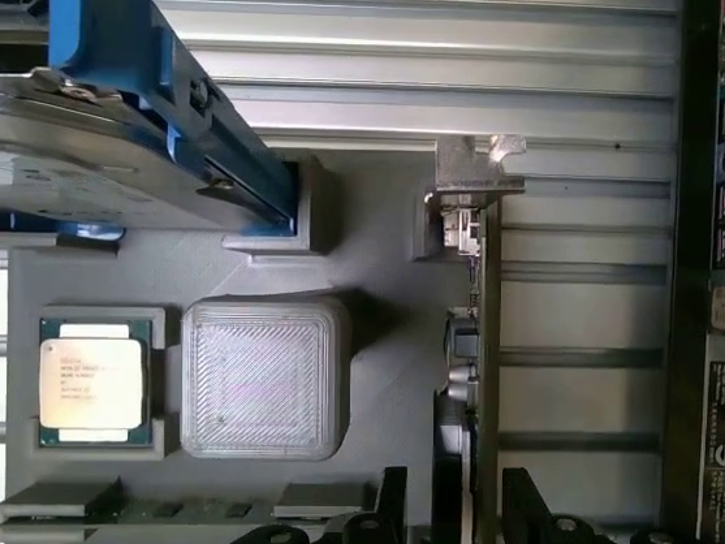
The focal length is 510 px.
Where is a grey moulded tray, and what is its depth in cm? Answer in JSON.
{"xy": [264, 358], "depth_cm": 8.8}
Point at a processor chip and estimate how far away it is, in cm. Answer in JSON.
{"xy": [91, 376], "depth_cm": 21.0}
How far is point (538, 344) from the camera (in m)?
0.24
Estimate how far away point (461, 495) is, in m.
0.16
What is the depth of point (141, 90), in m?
0.08
